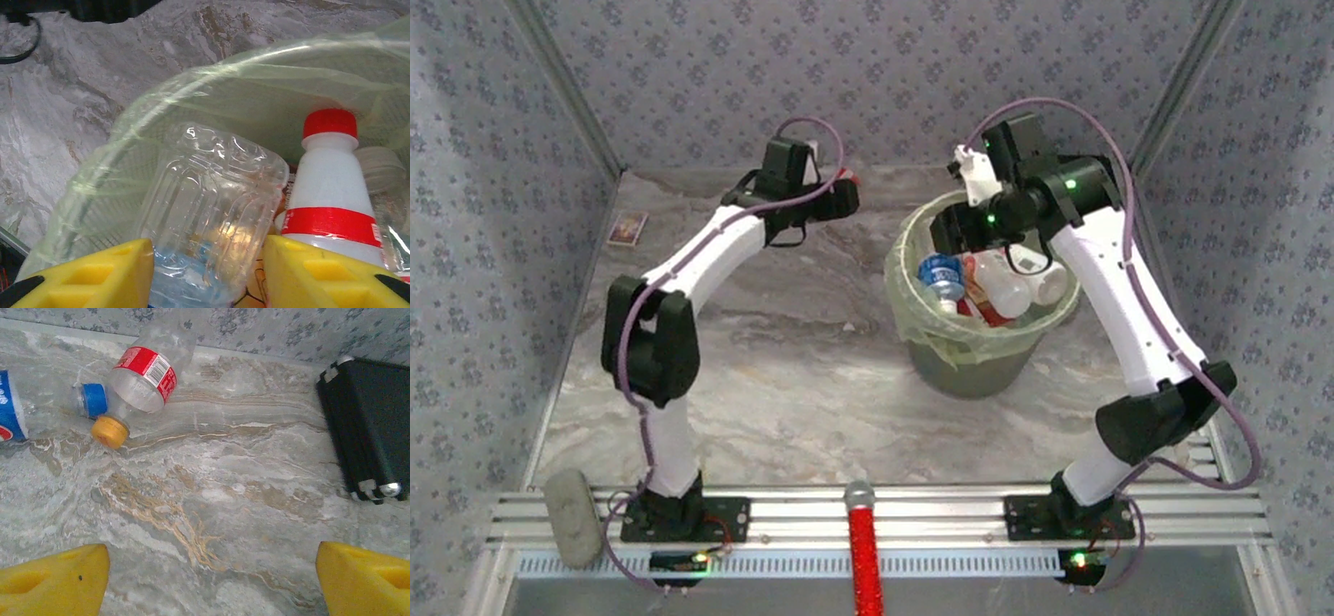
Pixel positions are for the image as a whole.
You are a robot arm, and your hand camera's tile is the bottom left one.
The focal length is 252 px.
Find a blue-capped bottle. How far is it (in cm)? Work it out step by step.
Pixel: (93, 399)
Edge pixels: (50, 372), (54, 437)
Size in the image = √((54 − 50)² + (437 − 372)²) = 65 px
True size ≈ 6.0 cm
Depth = focal length × true size ÷ size in the image = 252 × 6.0 ÷ 65 = 23.3 cm
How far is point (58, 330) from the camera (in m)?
0.280
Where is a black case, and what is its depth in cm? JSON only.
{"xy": [368, 426], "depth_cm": 33.0}
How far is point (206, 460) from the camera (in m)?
0.296
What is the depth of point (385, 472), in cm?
31.2
